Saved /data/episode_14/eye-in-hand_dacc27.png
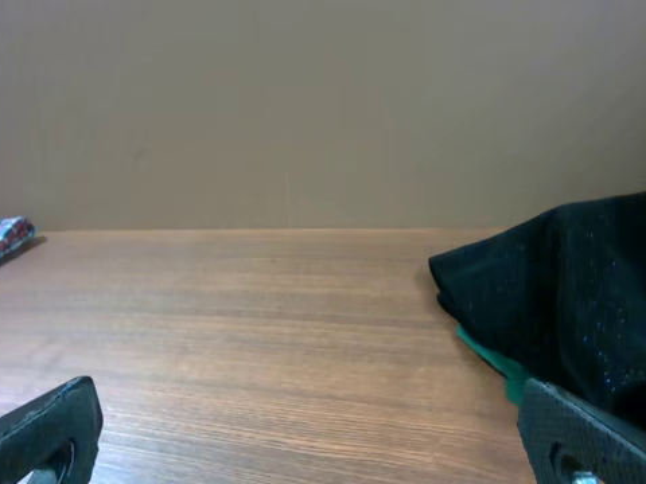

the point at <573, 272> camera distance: 32.0 cm.
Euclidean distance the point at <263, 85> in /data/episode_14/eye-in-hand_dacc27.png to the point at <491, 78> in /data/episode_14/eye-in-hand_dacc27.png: 28.6 cm.
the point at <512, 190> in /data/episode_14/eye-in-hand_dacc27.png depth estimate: 56.8 cm.
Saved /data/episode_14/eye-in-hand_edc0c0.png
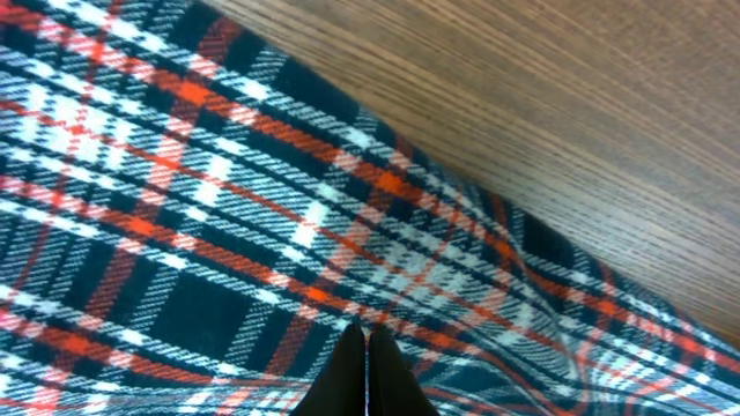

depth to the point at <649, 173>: 14.6 cm.
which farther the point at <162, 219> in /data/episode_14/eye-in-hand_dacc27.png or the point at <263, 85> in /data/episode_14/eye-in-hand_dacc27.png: The point at <162, 219> in /data/episode_14/eye-in-hand_dacc27.png.
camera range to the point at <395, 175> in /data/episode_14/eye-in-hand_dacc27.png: 59.4 cm.
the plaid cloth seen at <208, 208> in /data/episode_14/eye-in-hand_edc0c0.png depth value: 9.6 cm.
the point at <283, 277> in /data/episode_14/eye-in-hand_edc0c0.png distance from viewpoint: 10.3 cm.
